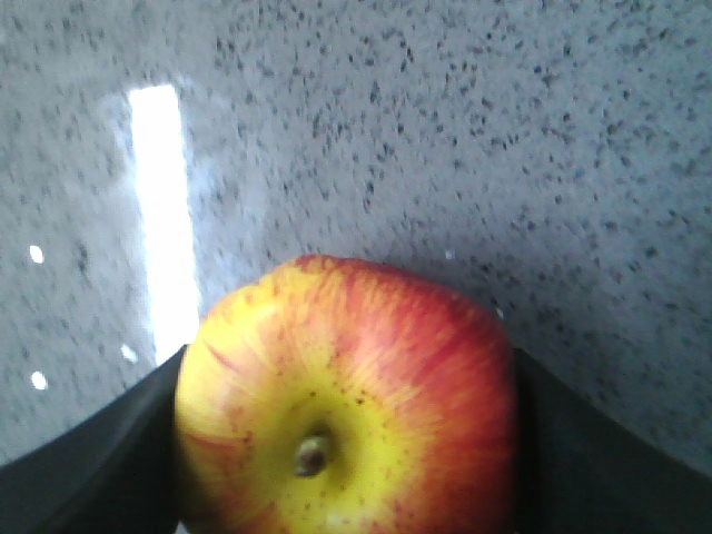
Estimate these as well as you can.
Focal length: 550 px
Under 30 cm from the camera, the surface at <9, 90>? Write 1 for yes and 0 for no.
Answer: 1
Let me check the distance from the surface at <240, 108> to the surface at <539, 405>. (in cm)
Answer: The 3D distance between the surface at <240, 108> and the surface at <539, 405> comes to 11.2 cm.
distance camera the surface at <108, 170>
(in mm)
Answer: The z-distance from the camera to the surface at <108, 170> is 165 mm.
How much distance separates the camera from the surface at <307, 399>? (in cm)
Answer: From the viewpoint of this photo, the surface at <307, 399> is 9.3 cm away.
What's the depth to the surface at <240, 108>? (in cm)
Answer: The surface at <240, 108> has a depth from the camera of 15.7 cm.
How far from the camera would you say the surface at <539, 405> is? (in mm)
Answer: The depth of the surface at <539, 405> is 95 mm.
